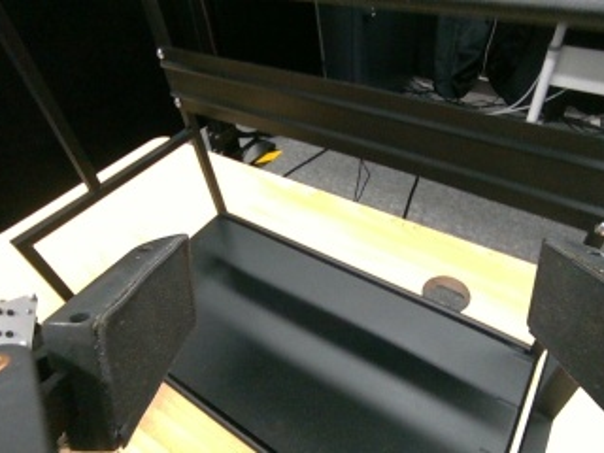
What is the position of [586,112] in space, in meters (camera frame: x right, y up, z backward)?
(1.384, 0.558, -1.907)

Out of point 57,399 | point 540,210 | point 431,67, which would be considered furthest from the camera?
point 431,67

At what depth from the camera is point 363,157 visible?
0.303 metres

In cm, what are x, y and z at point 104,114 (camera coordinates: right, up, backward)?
(-61.0, 34.9, -130.5)

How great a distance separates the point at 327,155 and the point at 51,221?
168.8 centimetres

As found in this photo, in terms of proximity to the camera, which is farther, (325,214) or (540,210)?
(325,214)

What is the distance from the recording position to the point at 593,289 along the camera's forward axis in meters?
0.073

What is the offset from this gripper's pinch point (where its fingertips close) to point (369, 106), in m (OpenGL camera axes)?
(0.029, 0.086, -0.159)

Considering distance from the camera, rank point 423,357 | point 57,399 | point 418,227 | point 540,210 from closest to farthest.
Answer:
point 57,399, point 540,210, point 423,357, point 418,227

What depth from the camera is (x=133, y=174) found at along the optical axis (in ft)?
1.250

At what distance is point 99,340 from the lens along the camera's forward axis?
6.3 cm

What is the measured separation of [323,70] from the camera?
6.319 ft

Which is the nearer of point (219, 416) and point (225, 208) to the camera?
point (219, 416)

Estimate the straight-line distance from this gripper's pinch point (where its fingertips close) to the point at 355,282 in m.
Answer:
0.293

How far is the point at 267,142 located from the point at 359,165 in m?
0.431

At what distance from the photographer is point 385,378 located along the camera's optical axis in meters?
0.323

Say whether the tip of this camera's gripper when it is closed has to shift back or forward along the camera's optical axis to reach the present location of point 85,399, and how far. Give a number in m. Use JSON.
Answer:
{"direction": "back", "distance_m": 0.046}

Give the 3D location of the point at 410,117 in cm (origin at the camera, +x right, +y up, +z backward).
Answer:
(6.9, 6.9, -25.5)

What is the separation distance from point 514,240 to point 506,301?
1239mm

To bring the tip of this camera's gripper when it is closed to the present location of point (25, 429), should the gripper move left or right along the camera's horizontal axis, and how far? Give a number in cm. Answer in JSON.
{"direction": "left", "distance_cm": 4.8}

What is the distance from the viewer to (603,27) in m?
0.088

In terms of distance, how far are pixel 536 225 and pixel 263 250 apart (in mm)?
1417

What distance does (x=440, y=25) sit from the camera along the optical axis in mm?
1962

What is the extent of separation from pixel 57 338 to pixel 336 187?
1.731 m

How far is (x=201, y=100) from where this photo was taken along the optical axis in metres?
0.368

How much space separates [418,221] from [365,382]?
1.351m

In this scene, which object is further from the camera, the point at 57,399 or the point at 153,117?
the point at 153,117
